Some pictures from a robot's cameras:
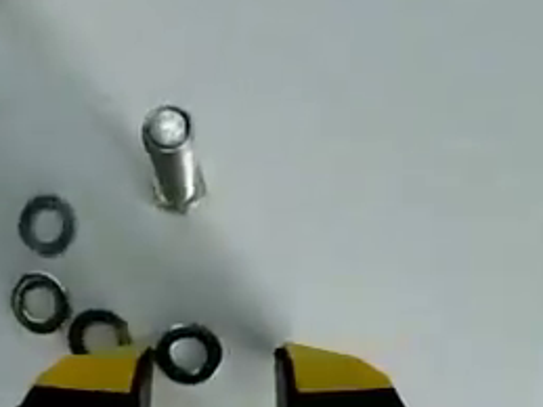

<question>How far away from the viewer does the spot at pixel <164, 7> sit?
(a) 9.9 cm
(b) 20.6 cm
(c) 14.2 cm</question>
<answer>c</answer>
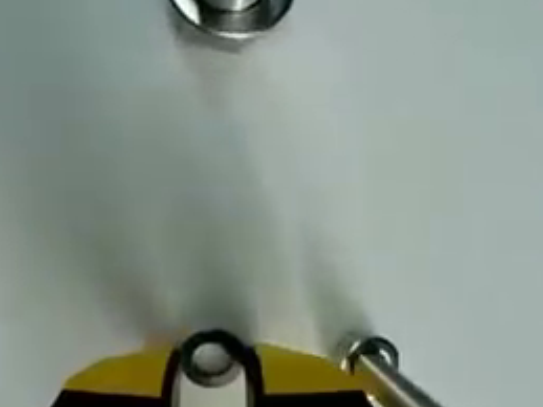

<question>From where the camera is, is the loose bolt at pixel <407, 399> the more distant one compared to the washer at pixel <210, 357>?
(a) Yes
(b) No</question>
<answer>b</answer>
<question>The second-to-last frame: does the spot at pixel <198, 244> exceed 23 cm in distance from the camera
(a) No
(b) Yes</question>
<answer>a</answer>
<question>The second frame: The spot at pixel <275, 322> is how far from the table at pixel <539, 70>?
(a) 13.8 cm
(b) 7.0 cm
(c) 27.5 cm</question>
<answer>a</answer>
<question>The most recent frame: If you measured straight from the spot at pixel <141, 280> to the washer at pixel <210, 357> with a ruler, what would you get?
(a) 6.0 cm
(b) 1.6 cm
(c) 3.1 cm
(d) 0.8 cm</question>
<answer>c</answer>
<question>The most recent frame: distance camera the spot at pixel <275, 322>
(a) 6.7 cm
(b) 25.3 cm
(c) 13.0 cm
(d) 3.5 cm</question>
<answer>c</answer>
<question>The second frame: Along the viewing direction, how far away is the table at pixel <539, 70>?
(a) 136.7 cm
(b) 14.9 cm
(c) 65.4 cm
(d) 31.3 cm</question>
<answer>b</answer>
